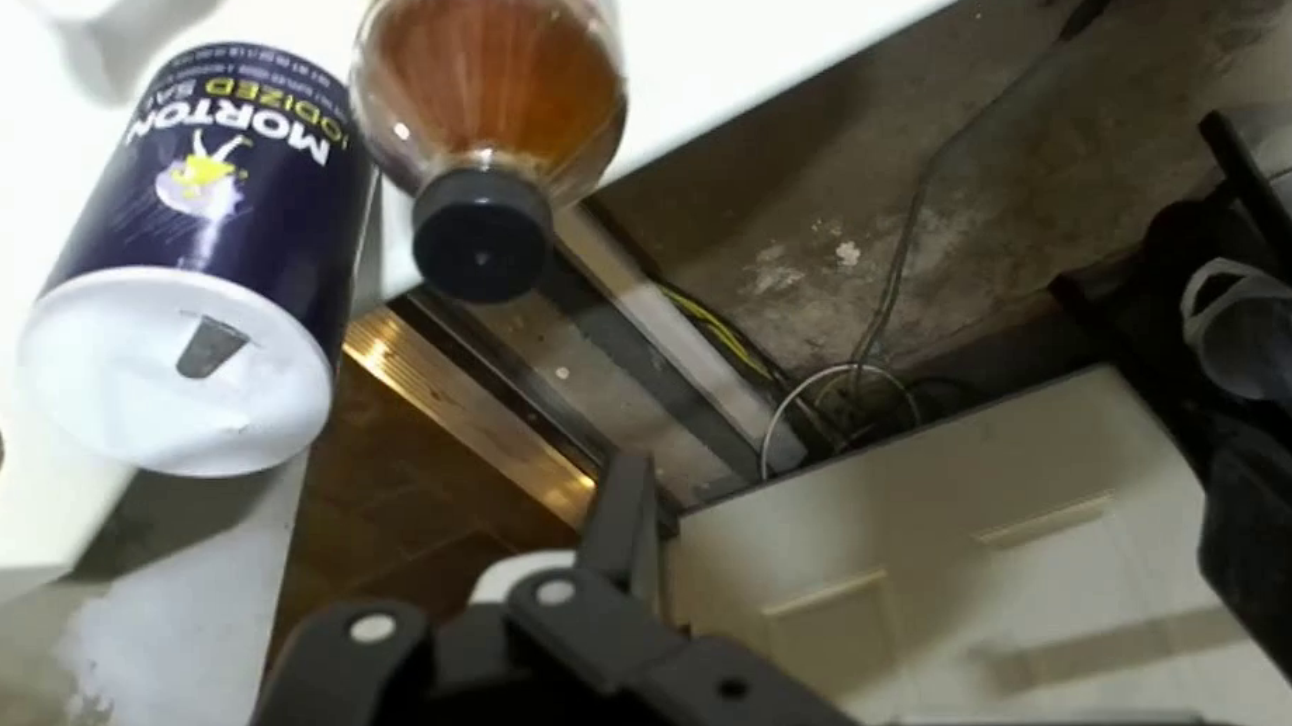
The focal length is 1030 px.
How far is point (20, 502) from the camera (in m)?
0.421
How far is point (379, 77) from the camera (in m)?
0.229
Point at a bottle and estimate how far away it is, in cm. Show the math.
Pixel: (488, 82)
Opposite edges: (351, 77), (624, 77)
Span in the image = 624 - 351 = 273 px
True span ≈ 6.1 cm
Distance from the camera = focal length × true span / span in the image = 1030 × 6.1 / 273 = 23.0 cm
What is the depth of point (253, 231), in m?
0.303
